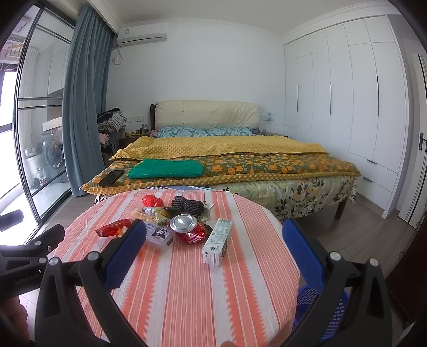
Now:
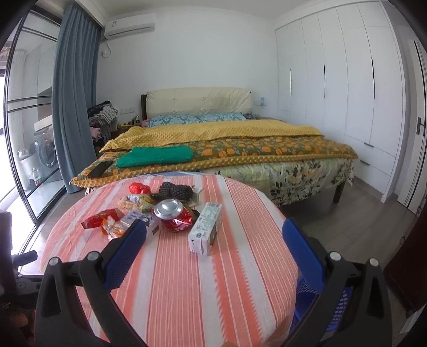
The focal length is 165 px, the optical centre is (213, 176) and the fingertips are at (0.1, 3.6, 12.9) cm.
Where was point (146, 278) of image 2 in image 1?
[162, 285]
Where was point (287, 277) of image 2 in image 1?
[289, 288]
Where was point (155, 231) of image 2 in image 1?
[170, 243]
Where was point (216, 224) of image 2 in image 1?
[227, 238]
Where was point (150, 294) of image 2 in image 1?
[166, 300]
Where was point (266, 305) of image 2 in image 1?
[271, 311]
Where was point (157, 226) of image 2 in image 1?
[172, 238]
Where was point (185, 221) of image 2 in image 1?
[198, 235]
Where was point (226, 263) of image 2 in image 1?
[235, 274]
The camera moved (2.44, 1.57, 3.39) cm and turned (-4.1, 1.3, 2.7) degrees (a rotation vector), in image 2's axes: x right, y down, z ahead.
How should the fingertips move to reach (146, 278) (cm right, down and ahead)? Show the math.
Same point in image 1: (162, 285)
Lens distortion: too large to triangulate
Estimated depth ≈ 24.0 cm
Right of the camera ≈ -12.2 cm
Down from the camera ≈ 18.6 cm
Offset = (right, down, depth) − fingertips = (-12.2, 18.6, 24.0) − (0.1, 3.6, 12.9) = (-12.3, 15.0, 11.1) cm
Is that point where the fingertips would close? no
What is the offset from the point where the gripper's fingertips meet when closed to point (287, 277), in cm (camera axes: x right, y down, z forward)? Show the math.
Same point in image 1: (289, 288)
Lens distortion: too large to triangulate
Estimated depth ≈ 23.6 cm
Right of the camera ≈ 13.4 cm
Down from the camera ≈ 18.5 cm
Offset = (right, down, depth) − fingertips = (13.4, 18.5, 23.6) − (0.1, 3.6, 12.9) = (13.3, 14.9, 10.7) cm
Is that point where the fingertips would close? no
